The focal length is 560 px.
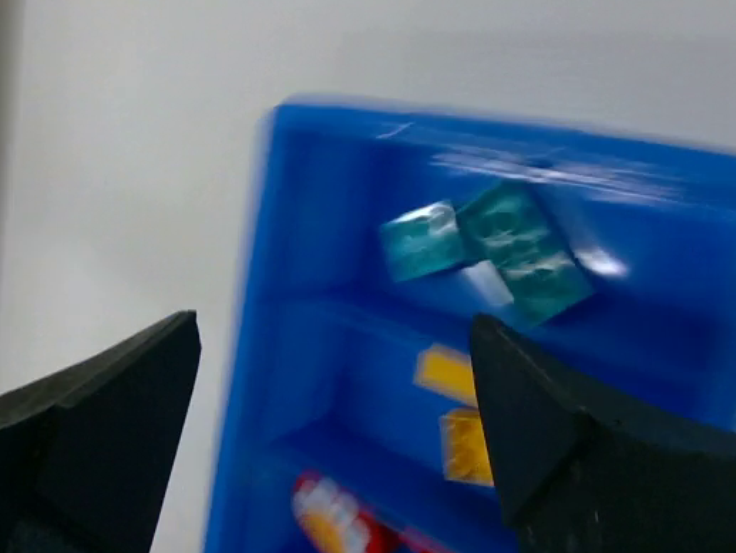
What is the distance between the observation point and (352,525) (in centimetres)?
29.3

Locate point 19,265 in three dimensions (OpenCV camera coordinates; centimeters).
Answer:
(-36.2, -1.1, 56.5)

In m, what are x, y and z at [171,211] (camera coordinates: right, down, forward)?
(-0.150, -0.049, 0.419)

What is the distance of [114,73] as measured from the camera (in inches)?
17.68

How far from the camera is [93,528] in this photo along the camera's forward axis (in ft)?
0.303

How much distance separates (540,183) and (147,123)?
0.314 metres

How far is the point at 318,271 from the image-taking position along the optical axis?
0.283 m

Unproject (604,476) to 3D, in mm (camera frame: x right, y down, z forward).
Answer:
(29, 25, 71)

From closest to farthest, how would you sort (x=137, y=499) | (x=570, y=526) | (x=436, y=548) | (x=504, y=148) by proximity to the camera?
(x=570, y=526) → (x=137, y=499) → (x=504, y=148) → (x=436, y=548)

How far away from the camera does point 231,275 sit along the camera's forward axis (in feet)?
1.269

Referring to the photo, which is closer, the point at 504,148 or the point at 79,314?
the point at 504,148

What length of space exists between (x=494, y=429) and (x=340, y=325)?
19.4 centimetres

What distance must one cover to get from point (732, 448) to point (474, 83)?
0.800 ft

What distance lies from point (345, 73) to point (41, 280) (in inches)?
15.70

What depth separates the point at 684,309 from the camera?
230 mm

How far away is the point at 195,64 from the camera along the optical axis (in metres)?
0.393

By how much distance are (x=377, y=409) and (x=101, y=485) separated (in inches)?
9.10

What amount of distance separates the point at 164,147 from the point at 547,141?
1.067 feet

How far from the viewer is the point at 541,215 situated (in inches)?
9.61

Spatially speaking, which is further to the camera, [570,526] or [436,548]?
[436,548]

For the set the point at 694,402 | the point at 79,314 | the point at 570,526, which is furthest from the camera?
the point at 79,314

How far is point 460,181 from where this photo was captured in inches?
10.97

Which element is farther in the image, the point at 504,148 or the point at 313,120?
the point at 313,120
